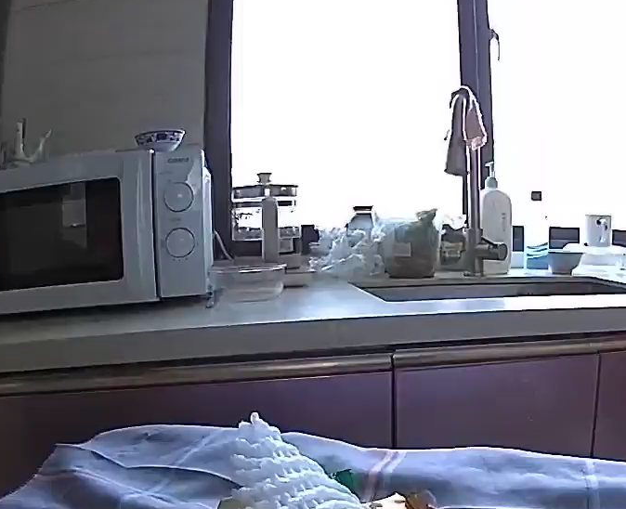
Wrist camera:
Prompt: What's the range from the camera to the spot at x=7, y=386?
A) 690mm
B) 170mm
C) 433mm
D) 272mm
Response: A

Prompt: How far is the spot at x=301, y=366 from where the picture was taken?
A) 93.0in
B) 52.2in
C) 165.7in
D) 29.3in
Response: D

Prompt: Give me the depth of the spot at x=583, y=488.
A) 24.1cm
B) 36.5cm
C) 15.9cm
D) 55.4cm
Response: B

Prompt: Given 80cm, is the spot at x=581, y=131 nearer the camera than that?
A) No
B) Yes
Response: A

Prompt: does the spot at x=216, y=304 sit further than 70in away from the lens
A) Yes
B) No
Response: B

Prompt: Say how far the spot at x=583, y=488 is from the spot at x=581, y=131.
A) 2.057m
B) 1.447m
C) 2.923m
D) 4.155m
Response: B

